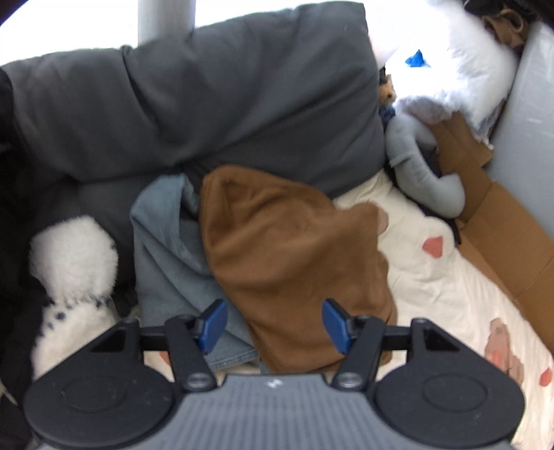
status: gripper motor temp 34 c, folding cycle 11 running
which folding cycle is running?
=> cycle 11
how far away is the blue-grey garment seen at (166, 262) from the camera in this shot
No need to be exact.
=> 31 cm
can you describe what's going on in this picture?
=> a dark gripper is pointed at a brown piece of fabric lying next to a blue-grey one. there's a big dark cushion behind them and something white and fluffy off to the left. over on the right there's some cardboard and a clear plastic bag.
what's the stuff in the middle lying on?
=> it's on a pale sheet with a scattered reddish print.
